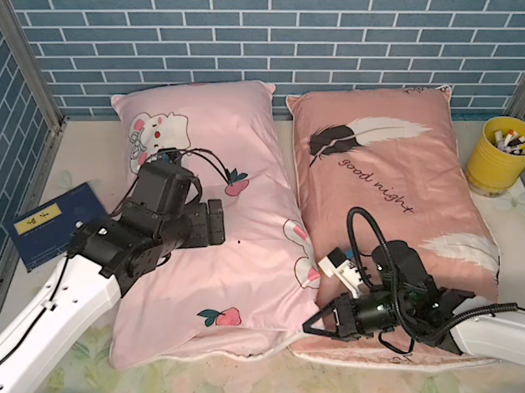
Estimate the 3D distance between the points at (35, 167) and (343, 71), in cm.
79.8
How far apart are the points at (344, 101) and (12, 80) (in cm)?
77.5
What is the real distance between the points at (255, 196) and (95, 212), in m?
0.369
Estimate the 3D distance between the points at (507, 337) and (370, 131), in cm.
61.2
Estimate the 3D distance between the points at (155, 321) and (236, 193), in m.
0.277
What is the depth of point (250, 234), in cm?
88.0
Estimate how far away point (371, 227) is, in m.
0.690
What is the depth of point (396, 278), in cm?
68.5
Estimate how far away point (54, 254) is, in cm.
98.1
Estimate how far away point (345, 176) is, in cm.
101.6
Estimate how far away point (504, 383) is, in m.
0.839
